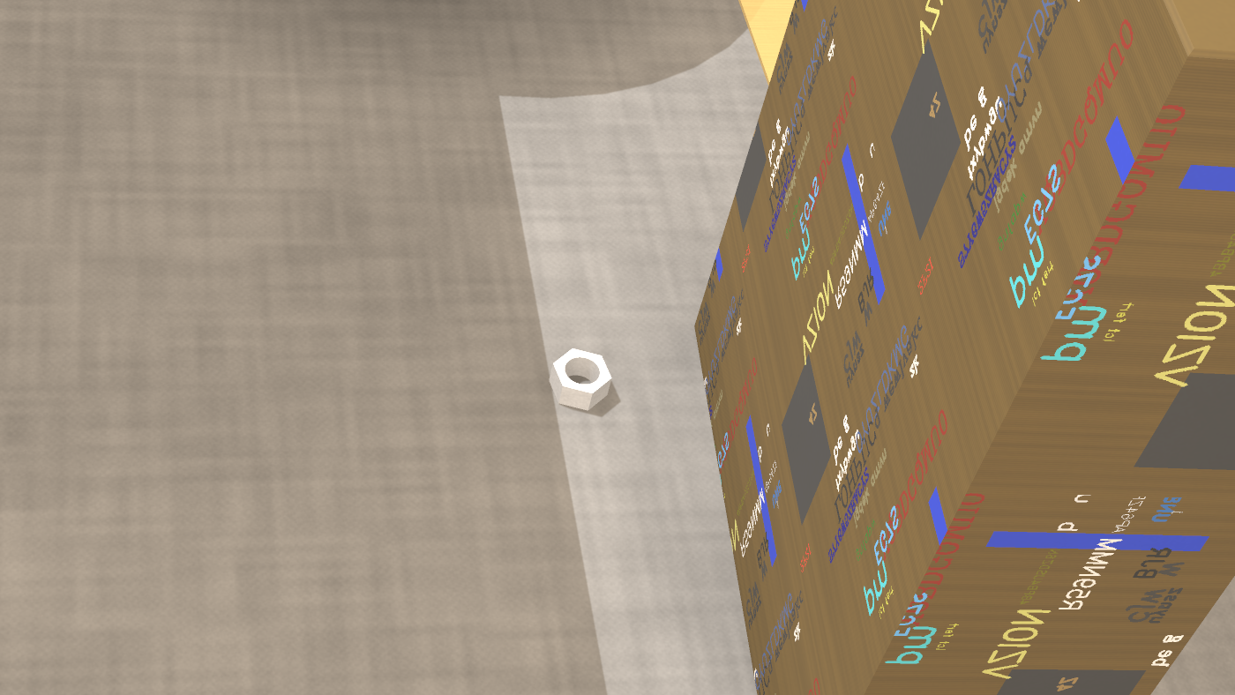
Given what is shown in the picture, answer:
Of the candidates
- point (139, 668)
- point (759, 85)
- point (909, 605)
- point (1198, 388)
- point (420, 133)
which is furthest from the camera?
point (759, 85)

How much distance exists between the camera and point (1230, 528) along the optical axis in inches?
13.34

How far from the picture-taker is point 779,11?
60.2 cm

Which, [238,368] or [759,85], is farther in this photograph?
[759,85]

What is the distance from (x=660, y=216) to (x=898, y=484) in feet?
0.636

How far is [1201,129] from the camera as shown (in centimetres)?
26.5

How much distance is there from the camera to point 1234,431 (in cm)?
31.8

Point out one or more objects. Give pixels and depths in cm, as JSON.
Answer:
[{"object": "nut", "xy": [584, 369], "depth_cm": 49.0}]

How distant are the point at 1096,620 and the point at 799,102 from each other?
13.1 centimetres

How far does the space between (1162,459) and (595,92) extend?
276 millimetres

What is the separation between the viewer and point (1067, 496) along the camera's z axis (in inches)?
12.86

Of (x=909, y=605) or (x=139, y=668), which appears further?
(x=139, y=668)

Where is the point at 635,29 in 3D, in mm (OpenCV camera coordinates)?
(5, -94, 586)

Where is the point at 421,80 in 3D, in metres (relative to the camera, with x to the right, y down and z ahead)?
(-0.055, -0.074, 0.554)

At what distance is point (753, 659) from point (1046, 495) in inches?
5.17

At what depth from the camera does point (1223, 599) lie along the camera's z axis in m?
0.482

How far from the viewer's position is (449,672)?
429 millimetres

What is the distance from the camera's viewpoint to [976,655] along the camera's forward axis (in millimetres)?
362
